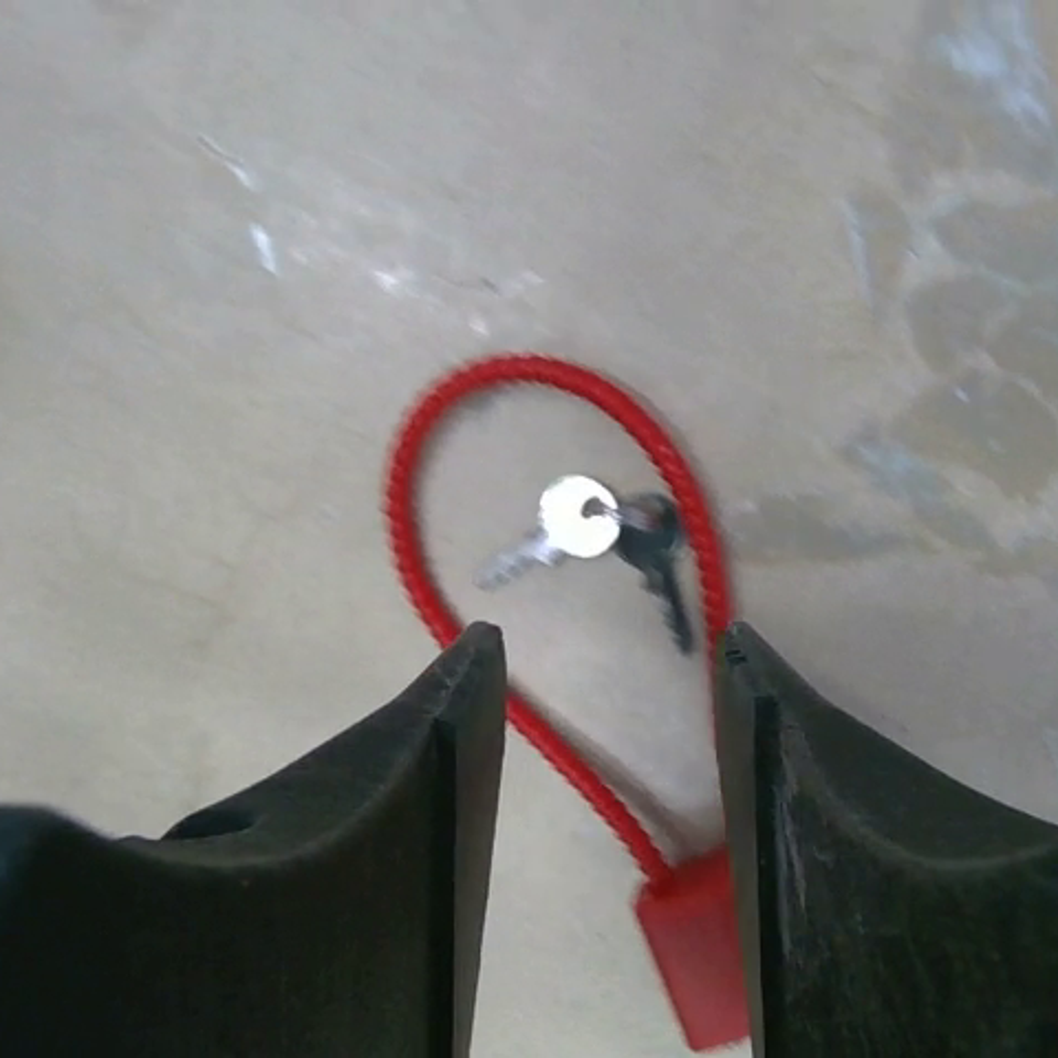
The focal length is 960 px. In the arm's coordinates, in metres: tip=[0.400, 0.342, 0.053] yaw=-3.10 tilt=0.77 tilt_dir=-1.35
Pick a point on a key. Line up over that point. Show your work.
Key: at (571, 534)
Spot straight below the gripper: (645, 594)
Offset right in the image ~ -0.014 m
Offset up in the image ~ 0.012 m
Image right, in the arm's axes = (cos(yaw), sin(yaw)) = (cos(-3.10), sin(-3.10)) = (-0.999, -0.042)
Image up, in the arm's axes = (-sin(yaw), cos(yaw)) = (0.042, -0.999)
Move = offset right * image right + offset up * image up = -0.014 * (-0.999, -0.042) + 0.012 * (0.042, -0.999) = (0.014, -0.011) m
Target = tip + move = (0.400, 0.342) + (0.014, -0.011) = (0.414, 0.331) m
Length of the move = sqrt(0.014**2 + (-0.011)**2) = 0.018 m
Lined up already (within 0.02 m)? 0.018 < 0.02, so yes
